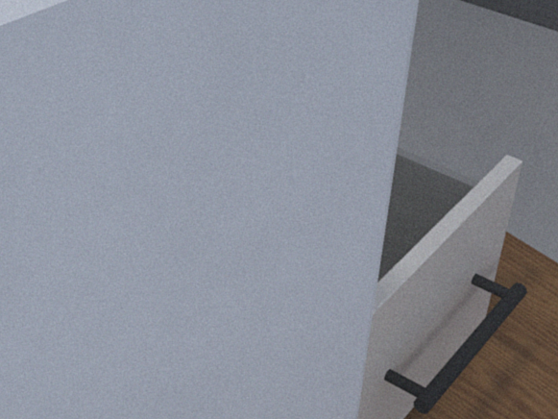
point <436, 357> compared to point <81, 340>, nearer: Point <81, 340>
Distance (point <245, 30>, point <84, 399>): 10.6cm
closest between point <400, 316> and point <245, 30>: Point <245, 30>
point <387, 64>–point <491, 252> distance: 46.0cm
